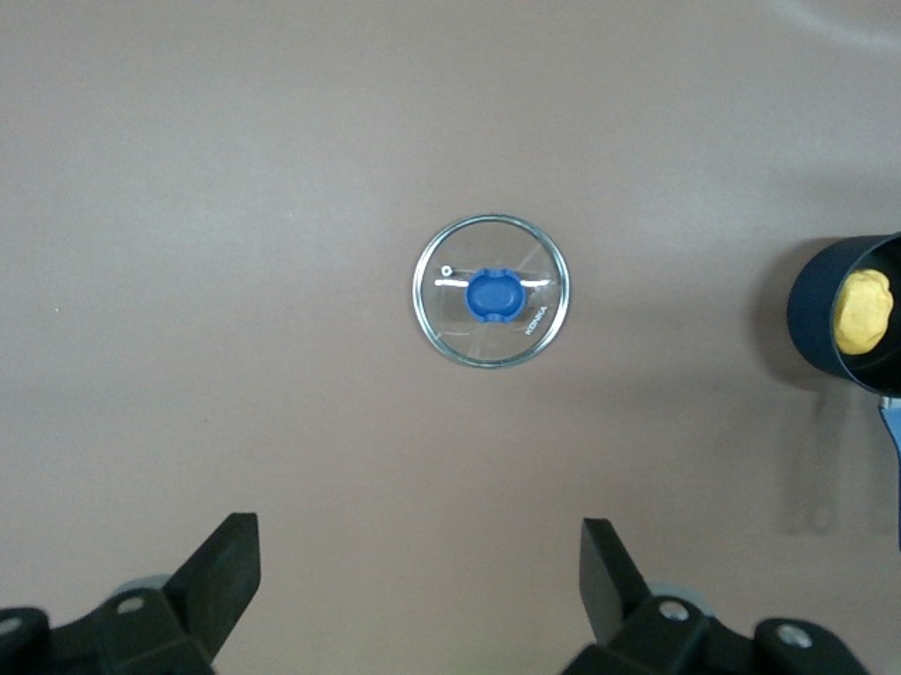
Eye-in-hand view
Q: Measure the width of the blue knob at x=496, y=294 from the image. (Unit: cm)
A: Somewhere near 6.2 centimetres.
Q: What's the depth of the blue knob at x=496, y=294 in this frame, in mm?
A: I'd estimate 558 millimetres.
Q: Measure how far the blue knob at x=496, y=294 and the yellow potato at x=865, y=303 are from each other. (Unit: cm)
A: Roughly 39.1 centimetres in a straight line.
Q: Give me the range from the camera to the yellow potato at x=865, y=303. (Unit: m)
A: Estimated at 0.571 metres.
